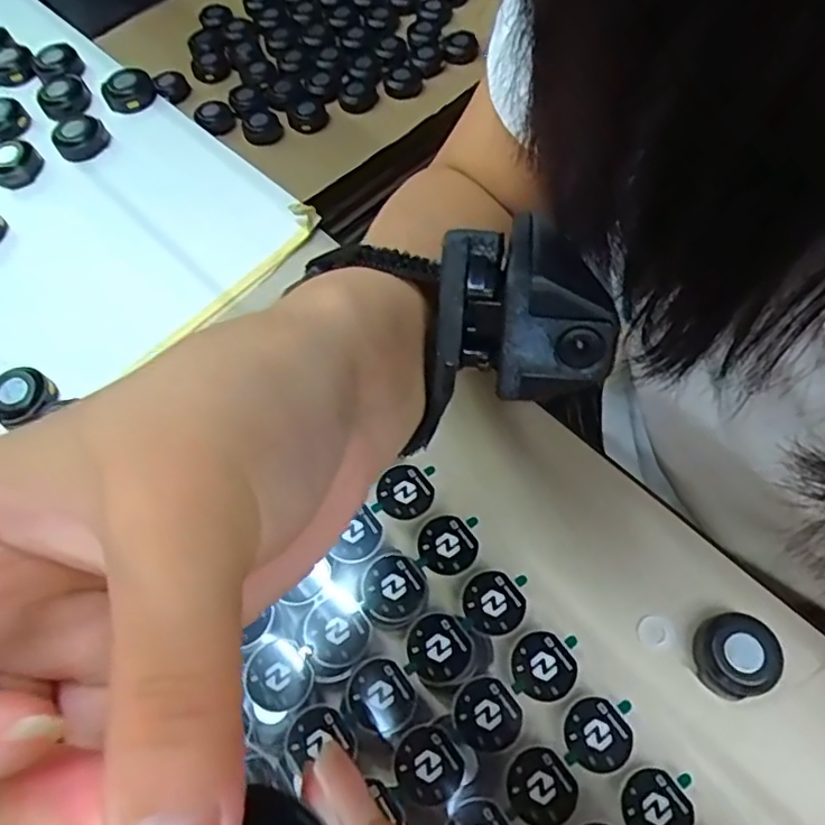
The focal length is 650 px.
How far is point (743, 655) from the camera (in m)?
0.242
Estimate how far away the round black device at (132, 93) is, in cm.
41.0
